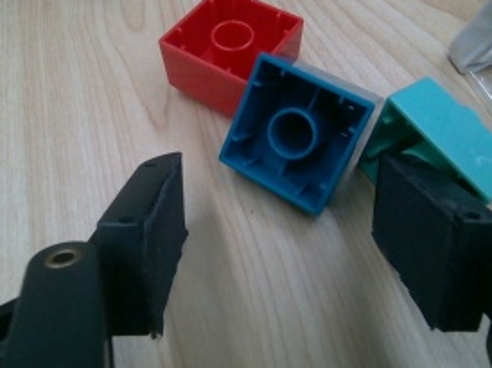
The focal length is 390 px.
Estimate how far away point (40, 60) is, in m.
0.141
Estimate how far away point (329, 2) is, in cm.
15.7
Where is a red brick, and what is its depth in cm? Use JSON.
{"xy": [230, 45], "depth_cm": 12.6}
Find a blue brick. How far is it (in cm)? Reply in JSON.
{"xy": [298, 144], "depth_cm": 9.8}
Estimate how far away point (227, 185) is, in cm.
11.4
